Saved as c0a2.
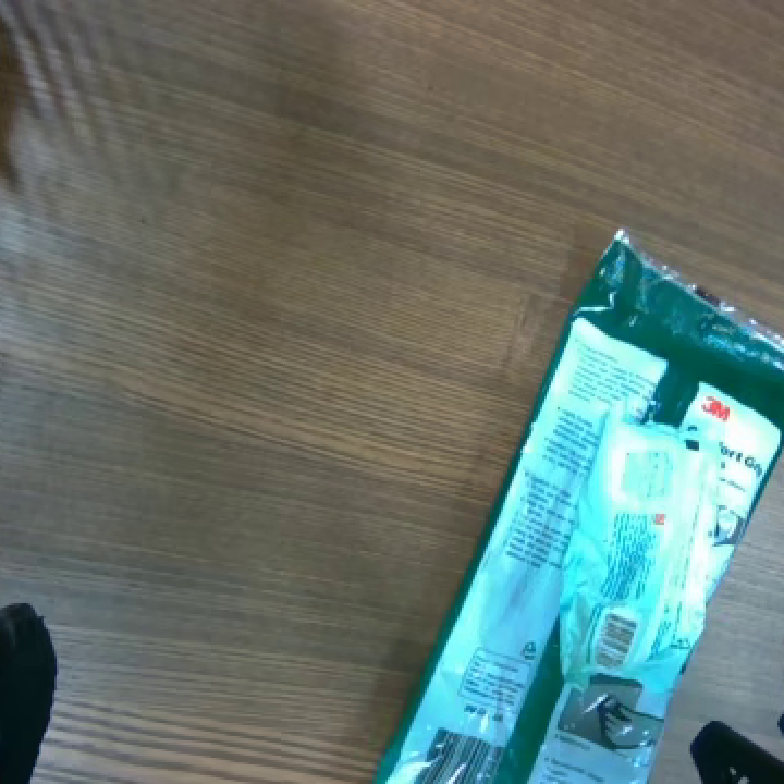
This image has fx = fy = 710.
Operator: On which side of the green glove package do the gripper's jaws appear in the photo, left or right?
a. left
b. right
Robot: a
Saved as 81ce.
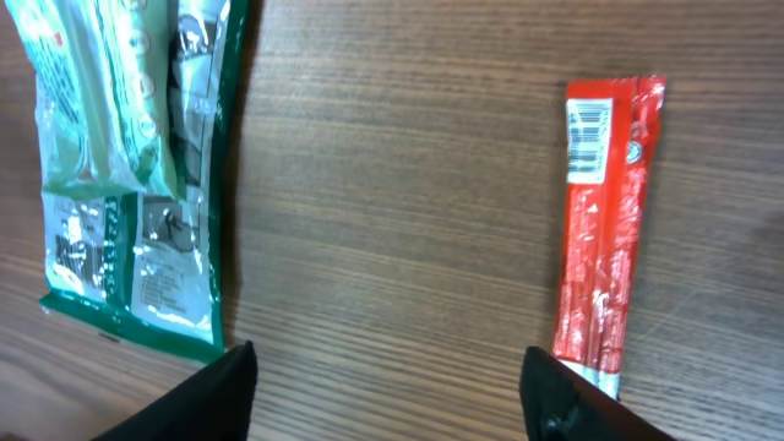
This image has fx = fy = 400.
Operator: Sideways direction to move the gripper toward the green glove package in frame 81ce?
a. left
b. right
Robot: a
